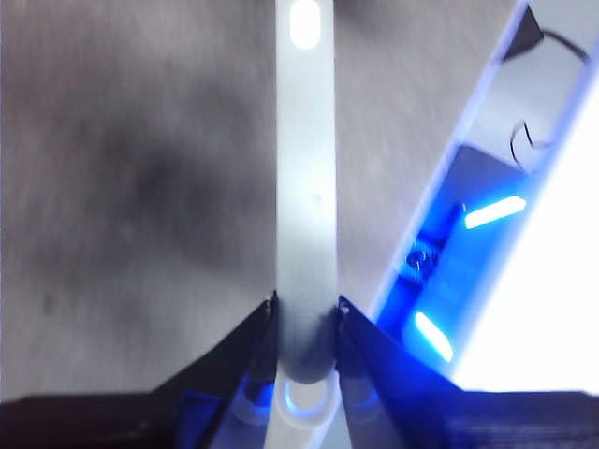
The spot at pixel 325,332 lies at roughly 118mm from the camera.
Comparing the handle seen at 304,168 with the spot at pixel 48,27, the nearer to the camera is the handle seen at 304,168.
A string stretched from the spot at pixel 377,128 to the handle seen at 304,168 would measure 122mm.
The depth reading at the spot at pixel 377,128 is 227mm.
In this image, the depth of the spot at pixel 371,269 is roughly 223mm.
